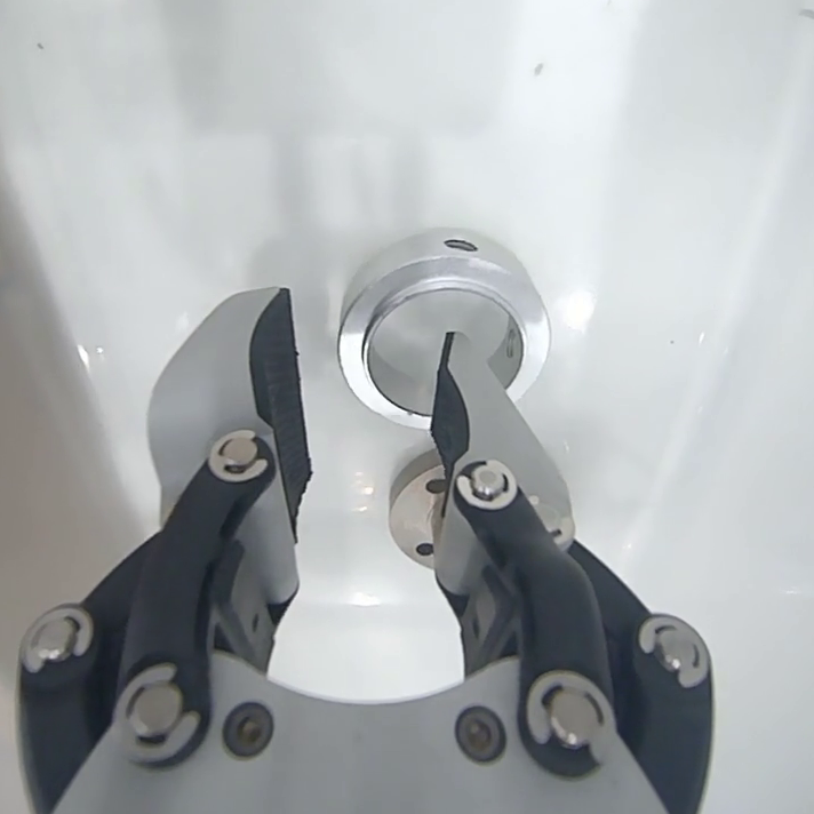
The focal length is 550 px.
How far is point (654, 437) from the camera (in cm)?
15.9
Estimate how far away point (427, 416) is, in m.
0.142
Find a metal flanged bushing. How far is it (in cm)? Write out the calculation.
Pixel: (435, 285)
Edge pixels: (339, 358), (537, 293)
Size in the image = √((537 − 339)² + (358 − 293)²) = 208 px
Real size ≈ 4.8 cm
Depth = focal length × real size ÷ size in the image = 550 × 4.8 ÷ 208 = 12.7 cm
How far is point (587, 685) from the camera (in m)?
0.061
